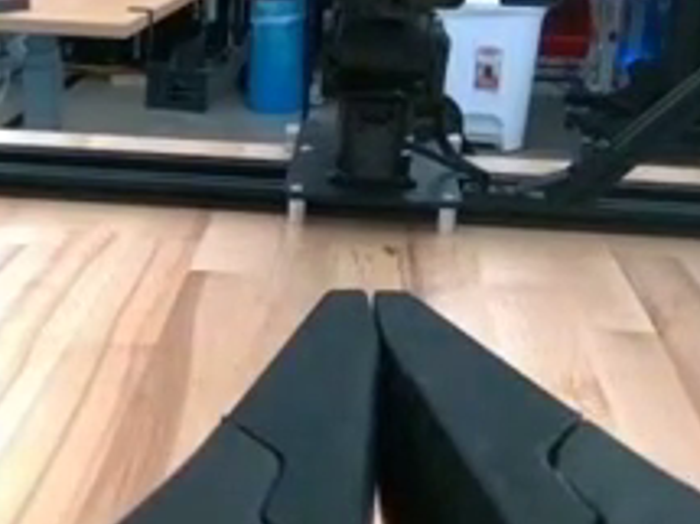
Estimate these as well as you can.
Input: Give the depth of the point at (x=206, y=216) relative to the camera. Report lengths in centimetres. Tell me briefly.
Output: 73.7 cm, roughly.
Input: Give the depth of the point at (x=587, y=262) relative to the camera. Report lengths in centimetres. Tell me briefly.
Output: 70.1 cm, roughly.
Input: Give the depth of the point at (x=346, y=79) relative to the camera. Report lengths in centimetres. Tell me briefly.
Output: 73.3 cm, roughly.
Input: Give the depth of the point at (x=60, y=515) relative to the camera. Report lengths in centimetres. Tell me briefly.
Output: 41.3 cm, roughly.
